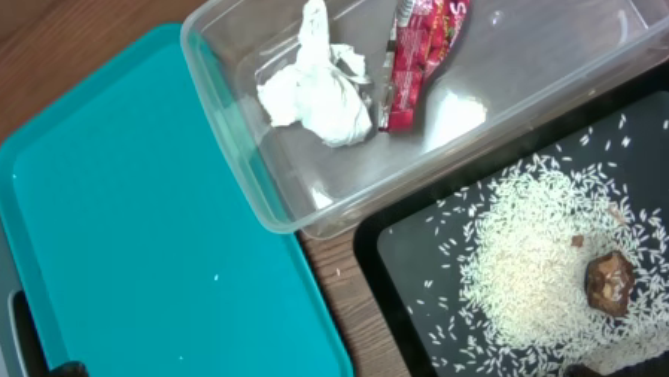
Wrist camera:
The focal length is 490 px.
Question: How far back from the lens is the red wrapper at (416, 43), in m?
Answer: Approximately 0.384 m.

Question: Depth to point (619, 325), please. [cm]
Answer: Approximately 34.4 cm.

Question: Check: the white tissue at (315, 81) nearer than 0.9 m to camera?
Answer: yes

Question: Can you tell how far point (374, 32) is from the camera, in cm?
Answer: It's roughly 42.1 cm from the lens.

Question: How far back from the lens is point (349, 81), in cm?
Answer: It's roughly 40.7 cm from the lens.

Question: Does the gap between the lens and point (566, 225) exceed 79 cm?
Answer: no

